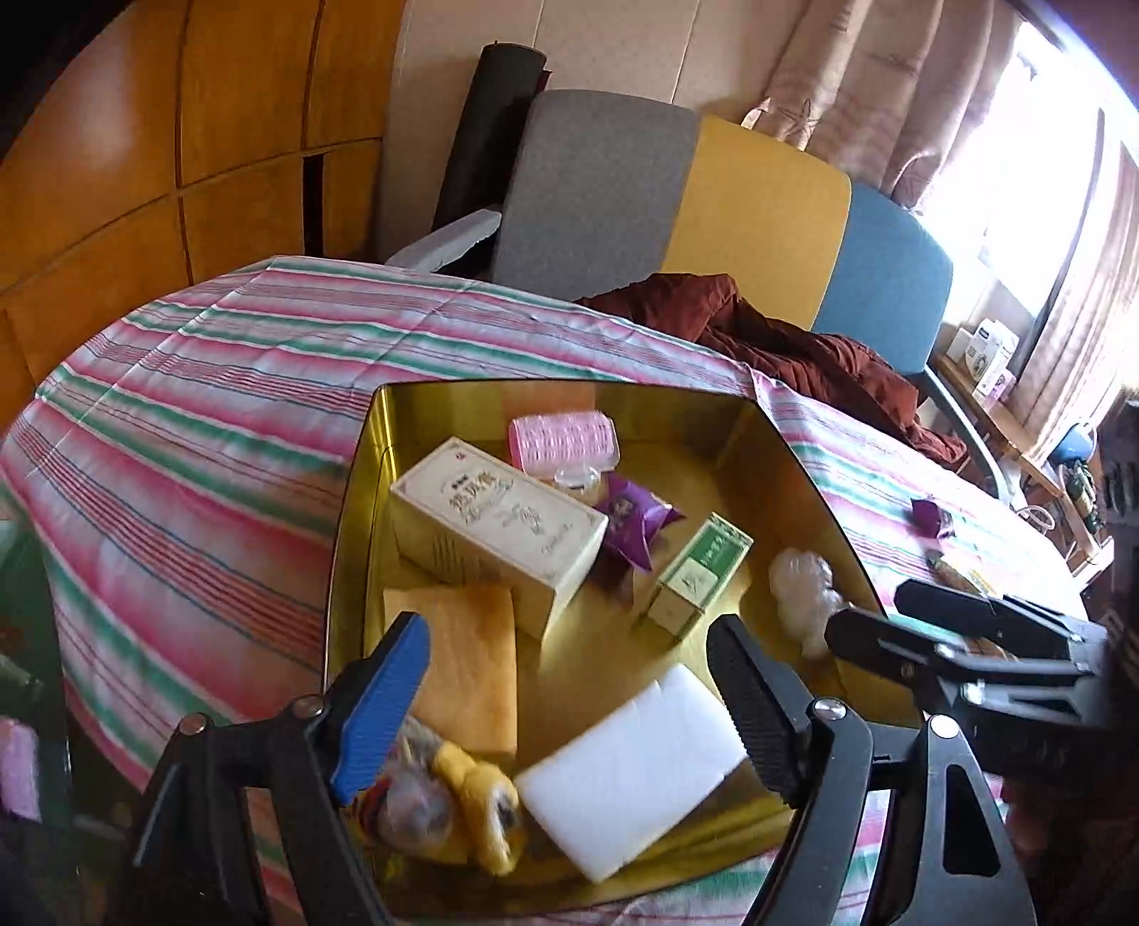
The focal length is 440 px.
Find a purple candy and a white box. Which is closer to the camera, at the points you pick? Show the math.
Purple candy: pixel (638, 516), depth ≈ 24.3 cm
White box: pixel (468, 516), depth ≈ 19.7 cm
Comparison: 19.7 < 24.3
Closer: white box
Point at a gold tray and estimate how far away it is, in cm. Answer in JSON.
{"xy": [705, 451], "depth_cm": 34.0}
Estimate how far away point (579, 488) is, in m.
0.28
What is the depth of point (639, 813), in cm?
14.2
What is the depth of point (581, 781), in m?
0.15
